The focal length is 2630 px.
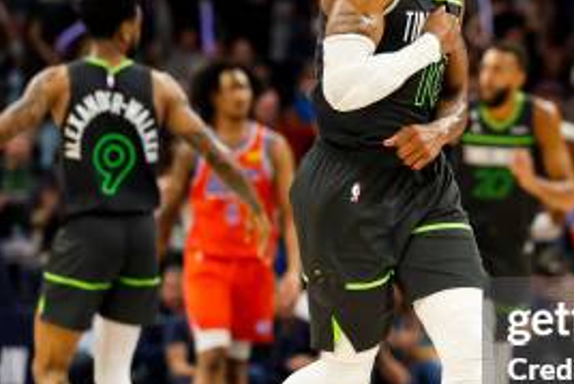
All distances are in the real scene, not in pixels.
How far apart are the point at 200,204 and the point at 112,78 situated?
264cm

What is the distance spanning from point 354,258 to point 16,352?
7928 millimetres

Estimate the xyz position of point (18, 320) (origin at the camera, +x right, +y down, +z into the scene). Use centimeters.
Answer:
(-166, 79, 1629)

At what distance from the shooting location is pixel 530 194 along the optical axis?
14.3 m

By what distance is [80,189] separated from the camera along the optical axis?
11.5 meters

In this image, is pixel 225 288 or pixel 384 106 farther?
pixel 225 288

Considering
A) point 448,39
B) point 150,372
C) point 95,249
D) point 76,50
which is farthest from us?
point 76,50

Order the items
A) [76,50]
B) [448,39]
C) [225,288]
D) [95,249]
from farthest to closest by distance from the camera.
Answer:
[76,50] > [225,288] > [95,249] > [448,39]

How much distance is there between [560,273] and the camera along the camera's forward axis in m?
18.0

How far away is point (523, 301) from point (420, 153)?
237 inches

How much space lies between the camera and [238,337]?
45.4 feet

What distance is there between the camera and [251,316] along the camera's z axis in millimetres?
13878

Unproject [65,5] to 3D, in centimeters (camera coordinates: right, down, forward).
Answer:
(-184, -154, 2183)

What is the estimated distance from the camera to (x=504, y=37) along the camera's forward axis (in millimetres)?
22753

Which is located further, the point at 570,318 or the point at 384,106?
the point at 570,318

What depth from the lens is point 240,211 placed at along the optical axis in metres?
13.9

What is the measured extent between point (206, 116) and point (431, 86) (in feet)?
18.8

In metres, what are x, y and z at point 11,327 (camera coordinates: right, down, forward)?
(-1.70, 0.83, 16.26)

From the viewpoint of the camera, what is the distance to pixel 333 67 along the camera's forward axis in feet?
27.8

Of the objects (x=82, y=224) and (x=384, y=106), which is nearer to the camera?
(x=384, y=106)

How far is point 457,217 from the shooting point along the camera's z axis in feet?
28.7

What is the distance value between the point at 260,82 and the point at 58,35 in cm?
320

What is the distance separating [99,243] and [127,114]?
571 millimetres
